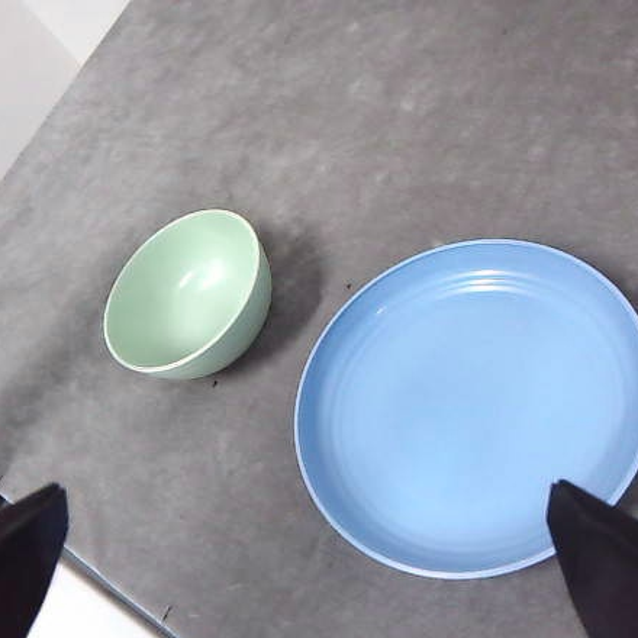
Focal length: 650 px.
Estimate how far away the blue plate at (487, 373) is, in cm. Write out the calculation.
Physical size ≈ 19.5 cm
Edge pixels: (332, 525), (616, 288)
Size in the image = √((616 − 332)² + (525 − 288)²) = 370 px
Distance = focal length × physical size / size in the image = 650 × 19.5 / 370 = 34.3 cm
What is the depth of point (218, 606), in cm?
39.5
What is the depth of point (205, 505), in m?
0.43
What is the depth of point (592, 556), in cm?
10.5
